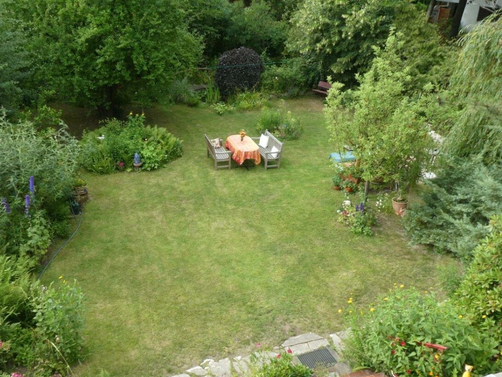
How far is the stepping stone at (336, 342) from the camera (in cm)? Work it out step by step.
Edge pixels: (338, 332), (338, 352)
Real span ≈ 28.5 cm
Span in the image = 352 − 332 = 20 px
Focal length ≈ 420 px
Depth = focal length × real span ÷ span in the image = 420 × 28.5 ÷ 20 = 598.5 cm
